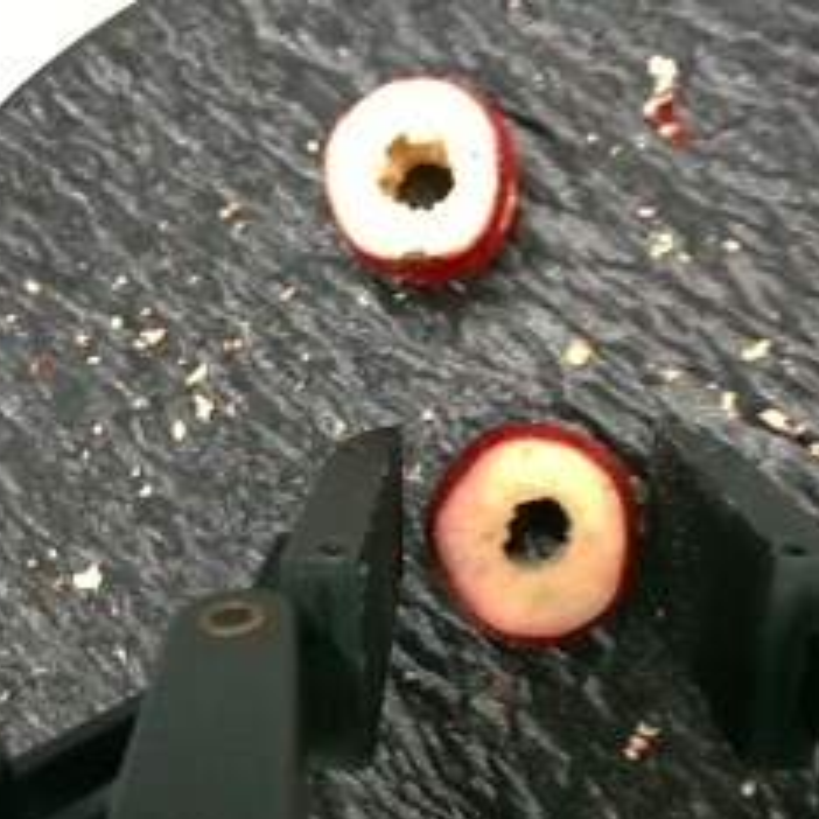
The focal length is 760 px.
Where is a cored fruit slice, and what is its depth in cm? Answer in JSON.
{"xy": [533, 533], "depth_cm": 10.7}
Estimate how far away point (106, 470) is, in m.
0.132
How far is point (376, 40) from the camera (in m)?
0.125
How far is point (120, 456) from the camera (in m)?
0.132
